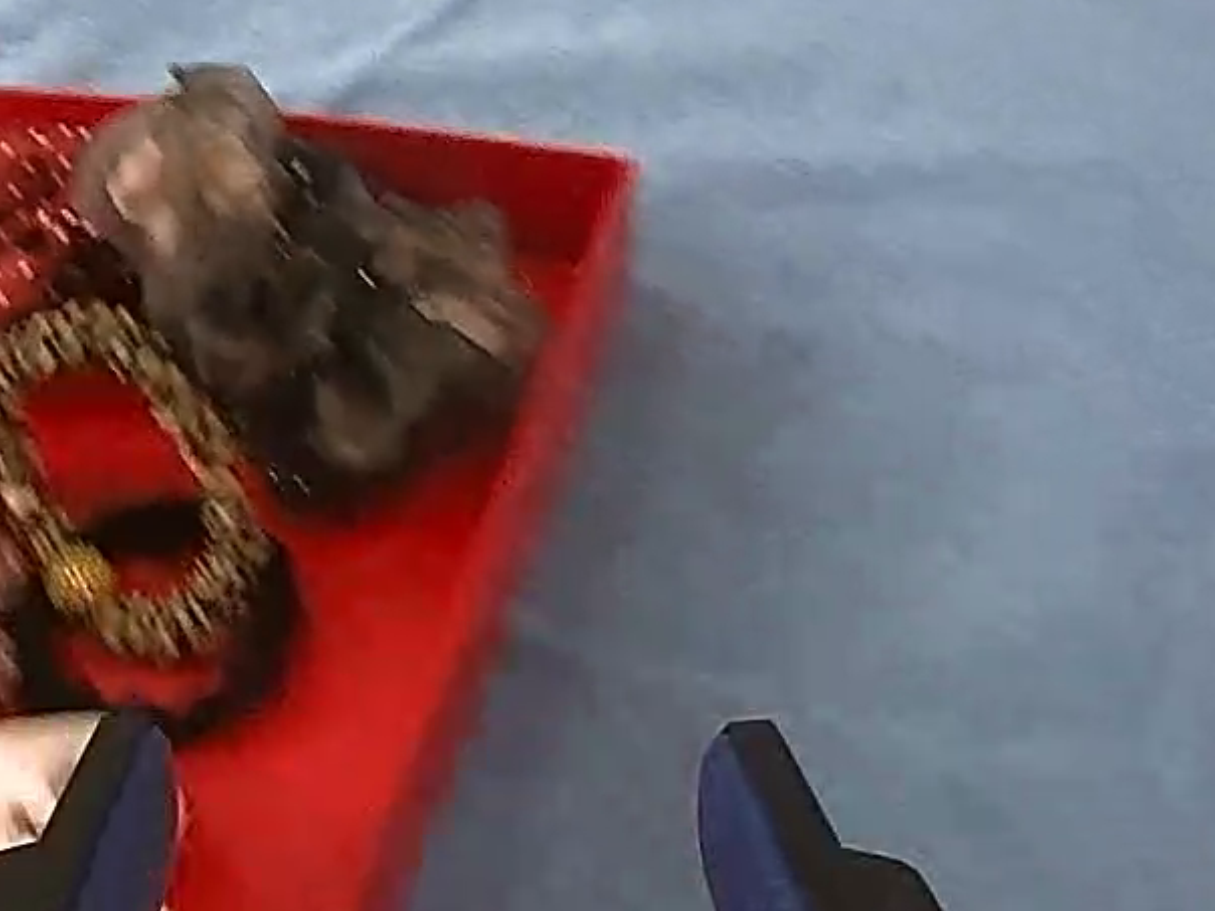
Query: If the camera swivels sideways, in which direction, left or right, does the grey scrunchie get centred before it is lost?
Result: left
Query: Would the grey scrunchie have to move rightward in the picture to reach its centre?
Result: yes
